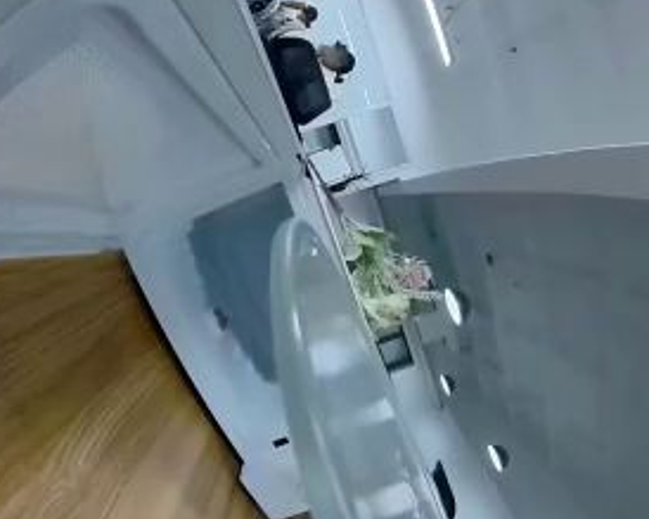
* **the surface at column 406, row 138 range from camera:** 5030 mm
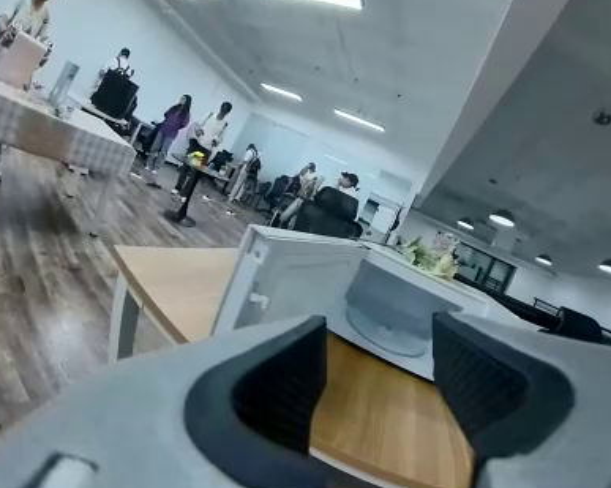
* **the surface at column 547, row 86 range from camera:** 1231 mm
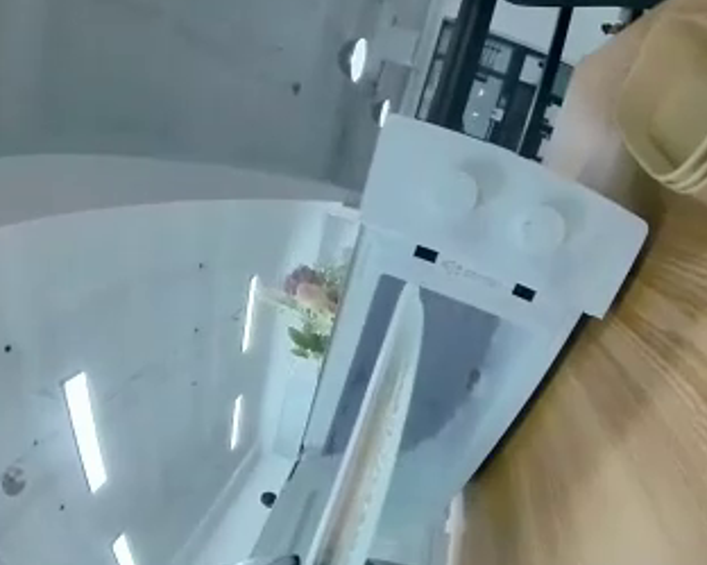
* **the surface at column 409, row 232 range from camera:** 308 mm
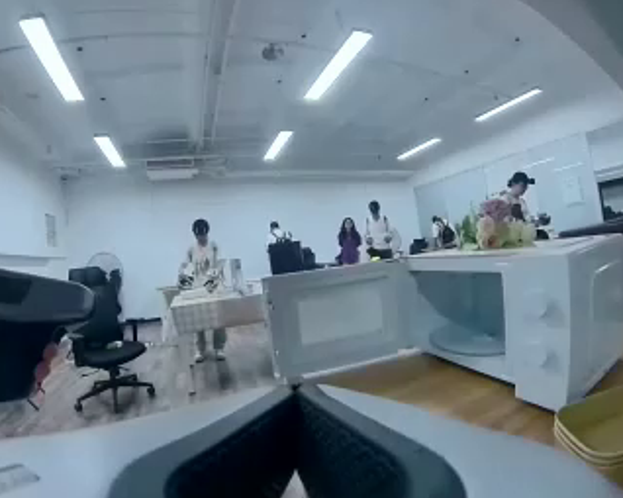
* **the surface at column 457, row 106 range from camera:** 4556 mm
